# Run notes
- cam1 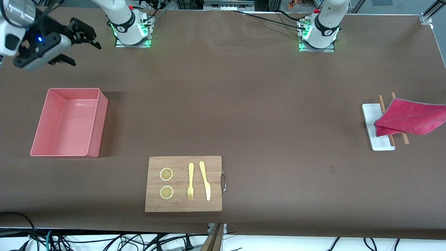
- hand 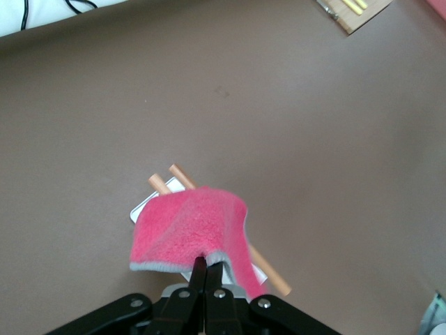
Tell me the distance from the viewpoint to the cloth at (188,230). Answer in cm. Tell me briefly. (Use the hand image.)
Somewhere near 17 centimeters.

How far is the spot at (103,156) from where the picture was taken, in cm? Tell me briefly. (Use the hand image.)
Its depth is about 45 centimeters.

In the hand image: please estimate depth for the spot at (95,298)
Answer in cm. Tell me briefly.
It's roughly 38 centimeters from the lens.

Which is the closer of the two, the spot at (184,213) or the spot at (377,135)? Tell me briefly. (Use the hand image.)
The spot at (184,213) is in front.

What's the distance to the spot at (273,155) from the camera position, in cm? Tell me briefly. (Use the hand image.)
It's about 57 centimeters away.

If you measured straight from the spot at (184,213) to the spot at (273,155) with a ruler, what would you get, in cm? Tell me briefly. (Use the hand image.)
Around 41 centimeters.

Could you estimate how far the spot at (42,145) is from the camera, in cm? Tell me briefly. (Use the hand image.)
Somewhere near 43 centimeters.

